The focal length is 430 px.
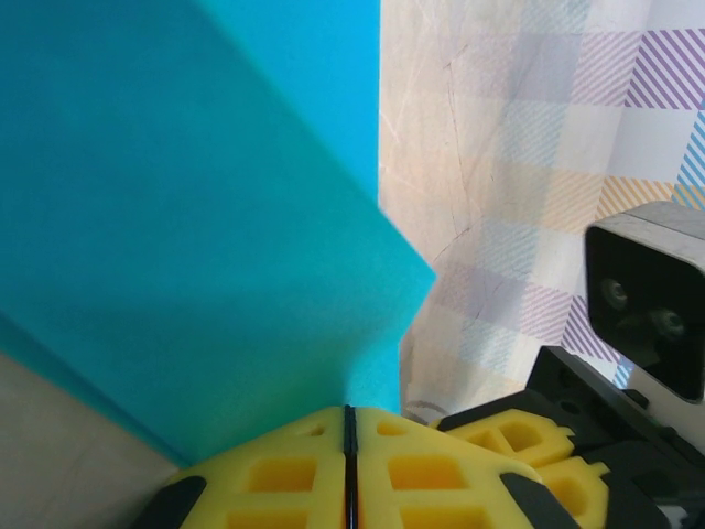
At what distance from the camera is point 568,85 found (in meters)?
0.222

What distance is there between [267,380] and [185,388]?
0.016m

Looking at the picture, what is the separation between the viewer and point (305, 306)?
77mm

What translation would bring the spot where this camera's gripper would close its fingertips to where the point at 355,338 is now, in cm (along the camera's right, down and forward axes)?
(0.1, -2.0, 0.0)

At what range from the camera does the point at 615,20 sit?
0.294 m

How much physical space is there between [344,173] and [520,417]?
104 millimetres

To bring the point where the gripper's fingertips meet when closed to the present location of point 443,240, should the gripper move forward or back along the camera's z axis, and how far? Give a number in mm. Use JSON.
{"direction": "forward", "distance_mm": 37}

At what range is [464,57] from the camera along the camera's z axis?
110mm

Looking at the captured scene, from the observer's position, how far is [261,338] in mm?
71

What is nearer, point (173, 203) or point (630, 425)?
point (173, 203)

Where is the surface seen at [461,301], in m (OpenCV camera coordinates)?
(0.043, 0.013, 0.160)

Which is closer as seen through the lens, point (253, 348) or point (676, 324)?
point (253, 348)

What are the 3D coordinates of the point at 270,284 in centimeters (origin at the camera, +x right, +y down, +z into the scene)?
(-1.2, 0.3, 6.9)

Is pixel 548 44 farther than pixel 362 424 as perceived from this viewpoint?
Yes

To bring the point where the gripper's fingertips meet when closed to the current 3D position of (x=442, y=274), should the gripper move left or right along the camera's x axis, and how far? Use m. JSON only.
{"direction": "right", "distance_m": 0.030}

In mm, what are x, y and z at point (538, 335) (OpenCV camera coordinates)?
(165, 60, 370)

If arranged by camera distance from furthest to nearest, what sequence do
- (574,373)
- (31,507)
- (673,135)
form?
(673,135)
(574,373)
(31,507)

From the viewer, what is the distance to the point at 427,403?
0.159 metres

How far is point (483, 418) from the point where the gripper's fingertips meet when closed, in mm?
64

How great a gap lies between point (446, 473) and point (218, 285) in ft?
0.154

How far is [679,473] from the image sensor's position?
0.116 m

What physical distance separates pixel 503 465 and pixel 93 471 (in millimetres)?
57

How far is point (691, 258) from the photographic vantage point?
103mm

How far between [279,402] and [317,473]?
0.017m

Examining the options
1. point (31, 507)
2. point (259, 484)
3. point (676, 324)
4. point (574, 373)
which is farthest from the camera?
point (574, 373)

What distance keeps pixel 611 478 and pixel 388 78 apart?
11.6 centimetres

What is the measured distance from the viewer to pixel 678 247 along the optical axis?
0.351 feet
